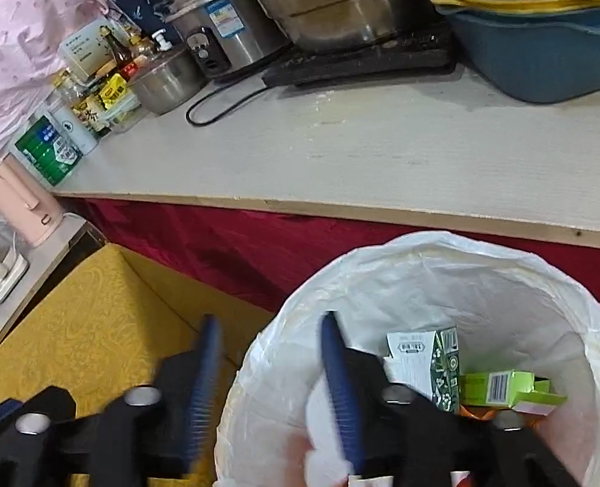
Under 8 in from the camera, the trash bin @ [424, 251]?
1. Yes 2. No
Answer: 2
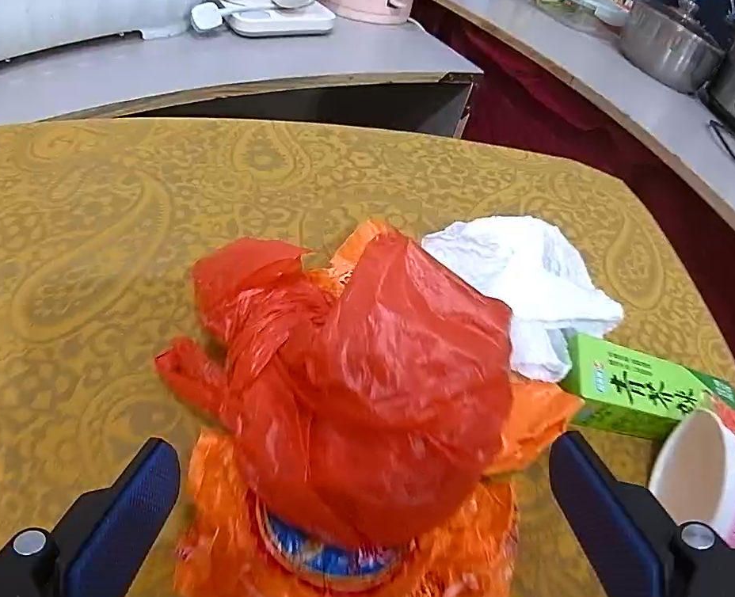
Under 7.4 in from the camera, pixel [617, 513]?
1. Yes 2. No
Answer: 1
